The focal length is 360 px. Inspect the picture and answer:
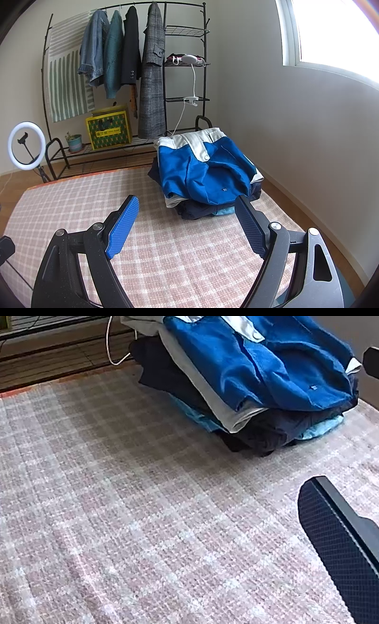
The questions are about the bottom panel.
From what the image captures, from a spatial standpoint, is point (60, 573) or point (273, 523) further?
point (273, 523)

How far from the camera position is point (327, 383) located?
501 millimetres

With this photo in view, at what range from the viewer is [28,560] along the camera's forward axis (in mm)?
348

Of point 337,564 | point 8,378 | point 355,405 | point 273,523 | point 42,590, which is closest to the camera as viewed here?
point 337,564

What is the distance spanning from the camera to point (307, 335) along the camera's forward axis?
532 mm

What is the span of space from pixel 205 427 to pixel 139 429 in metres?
0.096

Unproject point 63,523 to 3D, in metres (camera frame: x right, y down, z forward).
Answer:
(-0.138, 0.065, 0.390)

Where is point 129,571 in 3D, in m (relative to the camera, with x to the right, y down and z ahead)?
(-0.058, 0.106, 0.358)

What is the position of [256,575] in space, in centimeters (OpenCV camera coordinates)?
(7.0, 11.2, 36.4)

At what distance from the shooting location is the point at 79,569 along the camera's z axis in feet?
1.151

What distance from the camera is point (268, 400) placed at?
431mm

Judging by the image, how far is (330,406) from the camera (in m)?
0.457

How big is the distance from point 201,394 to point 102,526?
207mm

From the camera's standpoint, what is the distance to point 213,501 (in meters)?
0.438

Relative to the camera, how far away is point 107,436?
507mm

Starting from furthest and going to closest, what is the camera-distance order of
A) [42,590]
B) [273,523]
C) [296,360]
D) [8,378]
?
1. [8,378]
2. [296,360]
3. [273,523]
4. [42,590]

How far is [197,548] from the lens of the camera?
1.268 ft

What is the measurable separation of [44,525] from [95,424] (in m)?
0.195

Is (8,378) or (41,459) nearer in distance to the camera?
(41,459)

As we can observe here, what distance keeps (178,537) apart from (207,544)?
3.2 centimetres

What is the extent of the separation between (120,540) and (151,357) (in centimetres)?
28.5

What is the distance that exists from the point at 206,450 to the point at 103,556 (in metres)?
0.213

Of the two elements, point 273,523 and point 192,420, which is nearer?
point 273,523
